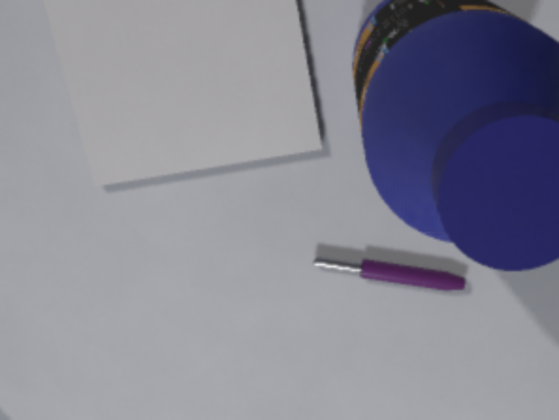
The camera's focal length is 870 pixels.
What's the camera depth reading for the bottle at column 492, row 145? 0.155 m
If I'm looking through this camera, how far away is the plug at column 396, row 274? 0.317 m
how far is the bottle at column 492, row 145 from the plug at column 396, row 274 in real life 0.166 m
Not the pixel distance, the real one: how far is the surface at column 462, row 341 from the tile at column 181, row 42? 0.154 m
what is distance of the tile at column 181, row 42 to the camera 0.296 m
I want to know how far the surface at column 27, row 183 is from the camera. 0.321 m
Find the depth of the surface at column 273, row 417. 0.347 m
